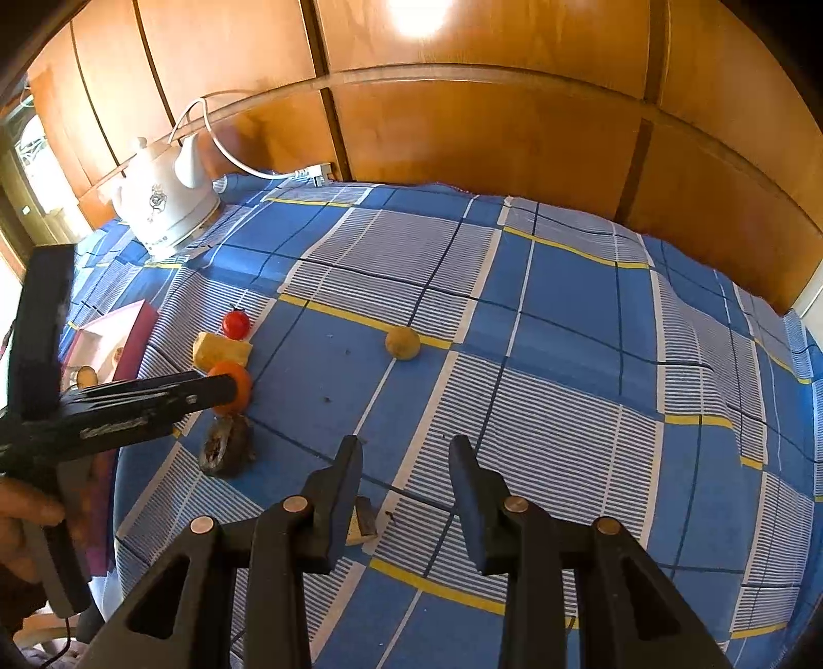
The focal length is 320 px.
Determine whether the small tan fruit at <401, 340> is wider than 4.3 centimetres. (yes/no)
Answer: no
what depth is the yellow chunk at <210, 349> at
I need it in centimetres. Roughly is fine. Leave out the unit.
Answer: 21
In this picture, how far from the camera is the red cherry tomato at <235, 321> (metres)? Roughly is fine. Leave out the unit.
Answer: 0.24
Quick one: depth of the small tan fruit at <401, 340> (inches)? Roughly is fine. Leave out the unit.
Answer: 9
